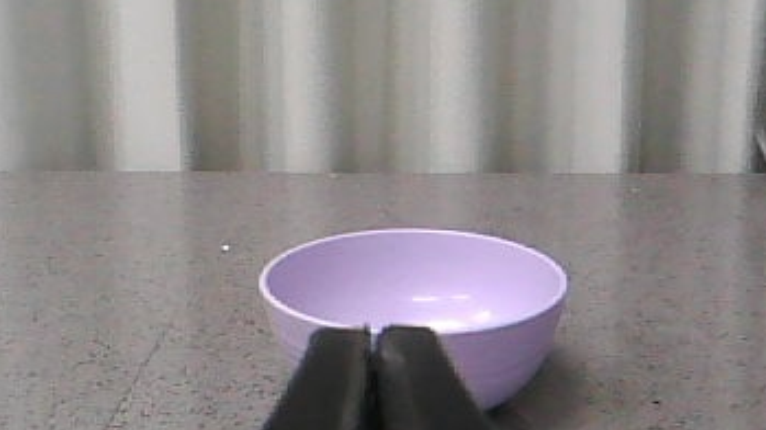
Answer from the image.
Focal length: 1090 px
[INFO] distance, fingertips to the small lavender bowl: 40.4 cm
